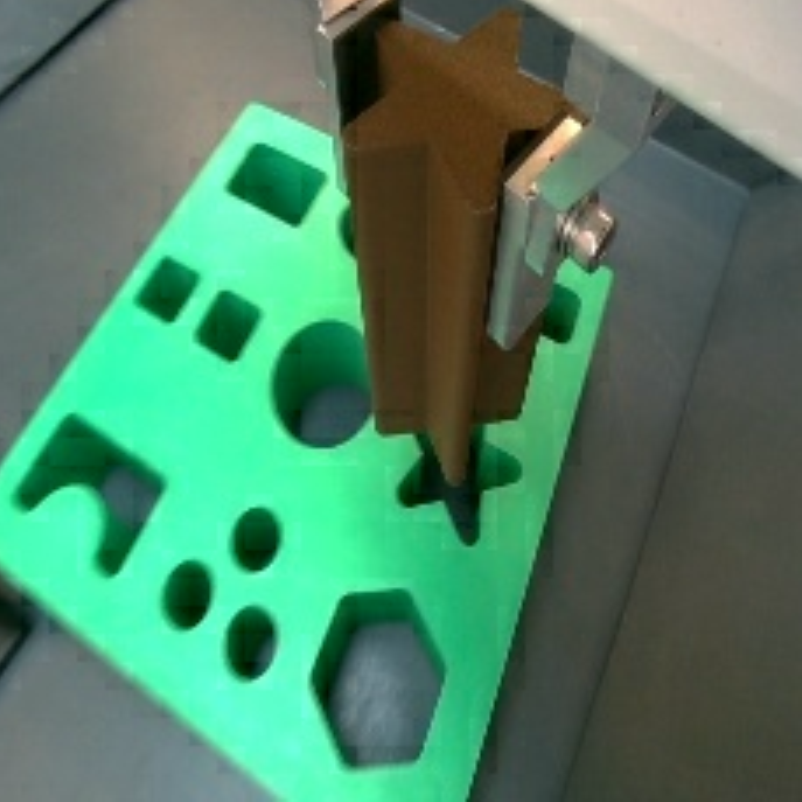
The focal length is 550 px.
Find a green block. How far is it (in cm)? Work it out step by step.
Pixel: (162, 432)
Endpoints: (78, 357), (525, 574)
Apparent size = sqrt((525 - 78)^2 + (574 - 357)^2) = 497 px
Real size ≈ 22.7 cm
Distance = focal length * real size / apparent size = 550 * 22.7 / 497 = 25.1 cm
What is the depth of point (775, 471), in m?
0.246
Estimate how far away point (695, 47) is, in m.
0.066
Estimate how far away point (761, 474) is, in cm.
25.1
